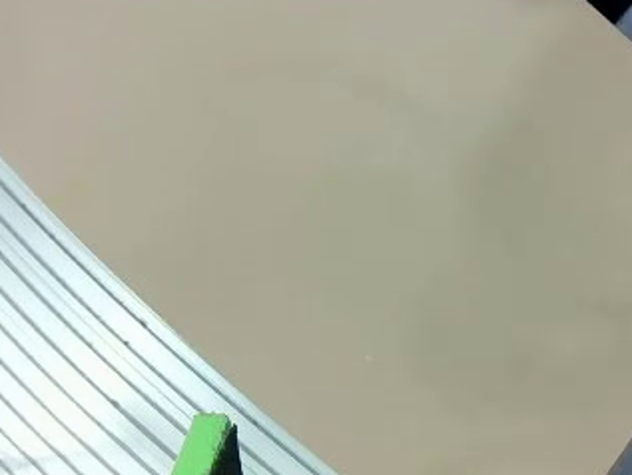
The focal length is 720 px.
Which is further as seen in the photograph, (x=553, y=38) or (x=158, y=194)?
(x=553, y=38)

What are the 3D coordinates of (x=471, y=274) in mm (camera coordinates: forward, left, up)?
(716, -156, -37)

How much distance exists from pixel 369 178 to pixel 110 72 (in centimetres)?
29.3

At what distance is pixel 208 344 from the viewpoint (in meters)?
0.679

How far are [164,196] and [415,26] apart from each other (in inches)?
12.87

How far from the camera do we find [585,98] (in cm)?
77.2

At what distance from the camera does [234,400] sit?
79.9 cm

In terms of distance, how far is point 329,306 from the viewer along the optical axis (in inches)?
27.44

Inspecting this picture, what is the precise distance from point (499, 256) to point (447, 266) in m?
0.057

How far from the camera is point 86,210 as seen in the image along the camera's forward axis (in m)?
0.695

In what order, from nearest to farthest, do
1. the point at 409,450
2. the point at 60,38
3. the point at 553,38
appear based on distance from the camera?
the point at 409,450, the point at 60,38, the point at 553,38

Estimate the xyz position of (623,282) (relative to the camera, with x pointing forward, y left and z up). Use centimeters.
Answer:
(73.0, -33.0, -4.9)

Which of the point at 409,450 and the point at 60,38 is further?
the point at 60,38

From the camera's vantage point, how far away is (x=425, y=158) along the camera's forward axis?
738mm

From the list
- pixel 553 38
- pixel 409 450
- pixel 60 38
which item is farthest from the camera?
pixel 553 38

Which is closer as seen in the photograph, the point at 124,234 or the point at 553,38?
the point at 124,234

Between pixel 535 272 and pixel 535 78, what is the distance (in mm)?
222

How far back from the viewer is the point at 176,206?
0.703 m

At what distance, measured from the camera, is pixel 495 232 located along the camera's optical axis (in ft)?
2.389

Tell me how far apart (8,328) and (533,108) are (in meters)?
0.652

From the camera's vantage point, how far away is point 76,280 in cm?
81.7

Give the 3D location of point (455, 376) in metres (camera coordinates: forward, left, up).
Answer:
(0.693, -0.136, -0.137)

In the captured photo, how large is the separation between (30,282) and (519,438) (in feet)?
1.884
